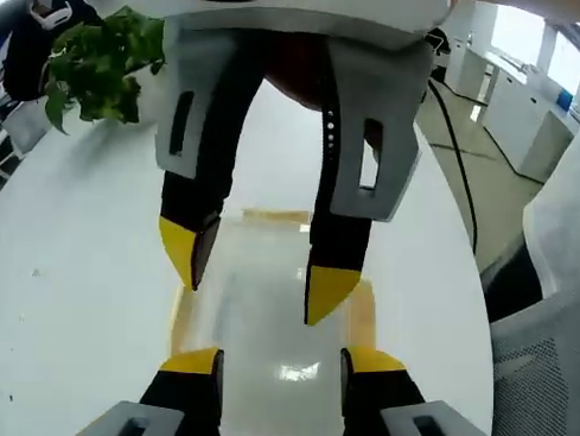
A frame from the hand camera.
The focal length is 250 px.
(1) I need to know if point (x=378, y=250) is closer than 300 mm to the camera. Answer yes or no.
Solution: Yes
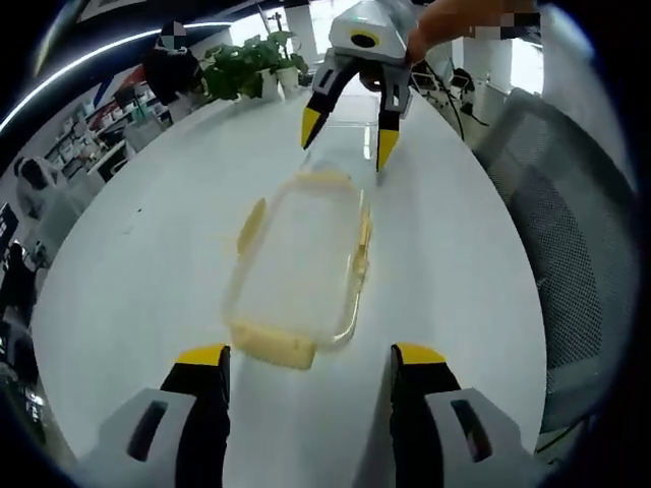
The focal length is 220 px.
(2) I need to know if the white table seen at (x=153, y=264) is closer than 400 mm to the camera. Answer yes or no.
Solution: Yes
